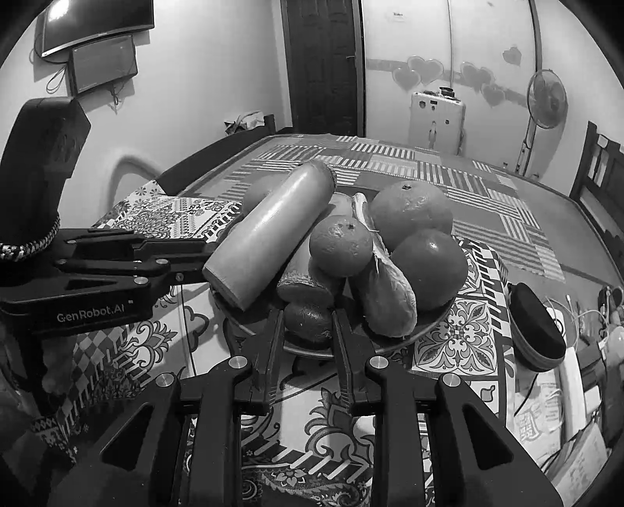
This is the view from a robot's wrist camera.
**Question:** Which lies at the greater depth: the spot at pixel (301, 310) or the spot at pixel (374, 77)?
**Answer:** The spot at pixel (374, 77).

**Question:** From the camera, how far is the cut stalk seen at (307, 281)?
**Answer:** 130 millimetres.

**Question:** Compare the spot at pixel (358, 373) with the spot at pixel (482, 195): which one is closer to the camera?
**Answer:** The spot at pixel (358, 373).

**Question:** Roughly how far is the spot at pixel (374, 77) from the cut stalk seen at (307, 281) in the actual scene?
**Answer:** 2042 millimetres.

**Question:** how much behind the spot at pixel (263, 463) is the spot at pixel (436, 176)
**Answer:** 664 millimetres.

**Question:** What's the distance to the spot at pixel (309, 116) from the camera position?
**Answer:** 2452 millimetres.

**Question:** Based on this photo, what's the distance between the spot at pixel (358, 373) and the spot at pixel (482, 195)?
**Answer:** 872 millimetres.

